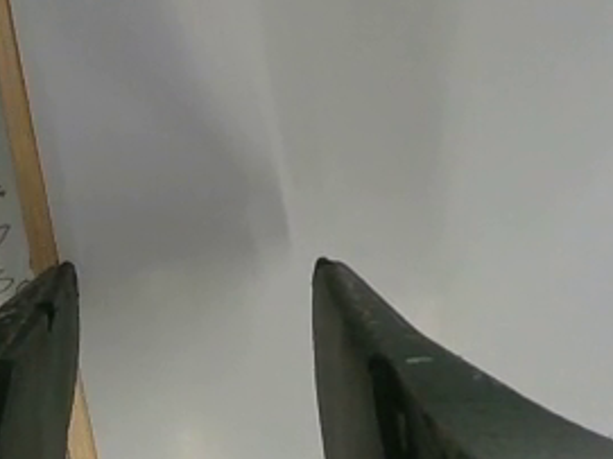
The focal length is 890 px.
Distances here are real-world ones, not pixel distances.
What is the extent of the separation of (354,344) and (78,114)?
0.073 meters

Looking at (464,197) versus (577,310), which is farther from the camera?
(577,310)

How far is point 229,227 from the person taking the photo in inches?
6.86

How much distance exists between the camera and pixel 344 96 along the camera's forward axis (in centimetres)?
16.9

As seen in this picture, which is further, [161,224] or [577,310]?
[577,310]

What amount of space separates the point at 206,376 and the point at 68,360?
5.6 centimetres

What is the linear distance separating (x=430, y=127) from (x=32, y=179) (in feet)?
0.254

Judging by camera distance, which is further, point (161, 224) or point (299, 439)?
point (299, 439)

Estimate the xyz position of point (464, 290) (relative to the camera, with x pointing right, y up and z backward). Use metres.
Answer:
(0.033, -0.013, -0.196)

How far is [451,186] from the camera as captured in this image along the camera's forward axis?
18.4 centimetres

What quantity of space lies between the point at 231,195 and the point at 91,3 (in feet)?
0.150

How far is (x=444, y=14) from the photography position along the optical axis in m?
0.168

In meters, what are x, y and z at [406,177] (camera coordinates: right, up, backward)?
(0.019, 0.011, -0.180)

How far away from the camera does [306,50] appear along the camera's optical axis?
6.43 inches

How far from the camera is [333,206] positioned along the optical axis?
0.179 meters

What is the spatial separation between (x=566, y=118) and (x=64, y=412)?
0.115 metres

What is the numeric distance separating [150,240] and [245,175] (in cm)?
2.2

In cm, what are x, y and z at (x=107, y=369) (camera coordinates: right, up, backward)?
(-4.1, -2.9, -18.1)

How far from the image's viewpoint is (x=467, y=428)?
0.278ft

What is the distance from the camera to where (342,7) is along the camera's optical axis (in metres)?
0.162

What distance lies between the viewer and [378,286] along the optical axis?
0.621ft
